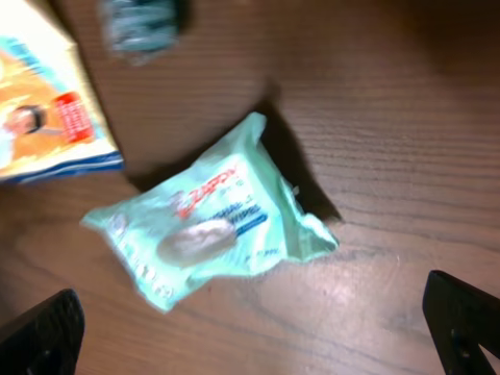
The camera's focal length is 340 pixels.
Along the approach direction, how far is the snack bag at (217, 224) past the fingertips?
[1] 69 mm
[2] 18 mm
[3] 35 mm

1

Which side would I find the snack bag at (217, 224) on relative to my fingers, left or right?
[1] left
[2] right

1

